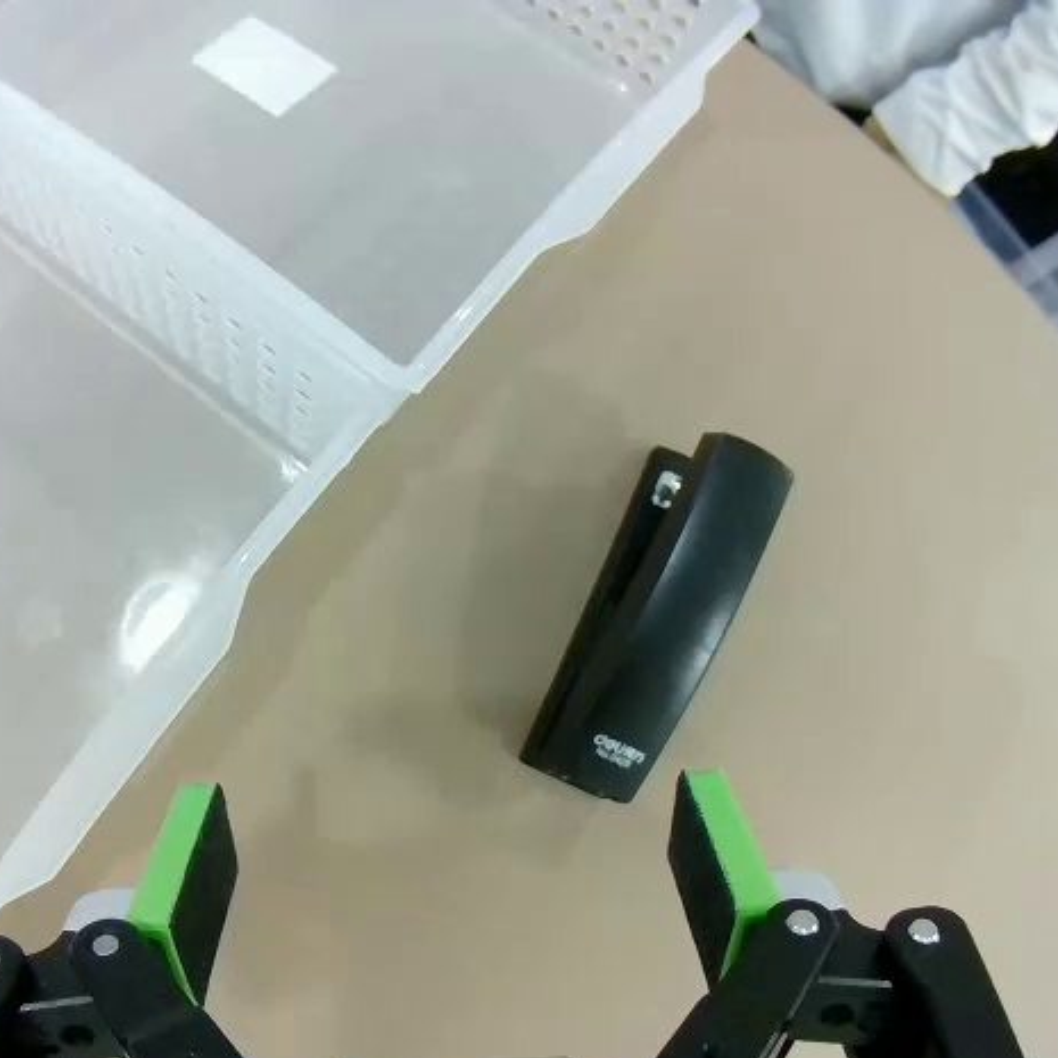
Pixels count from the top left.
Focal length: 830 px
how far apart the basket at (x=283, y=513) and the black stapler at (x=665, y=617)
Roughly is fine. Answer: 11 centimetres
When you look at this picture and think about how far things are from the camera, which would you say is nearer, the basket at (x=283, y=513) or the black stapler at (x=665, y=617)? Answer: the basket
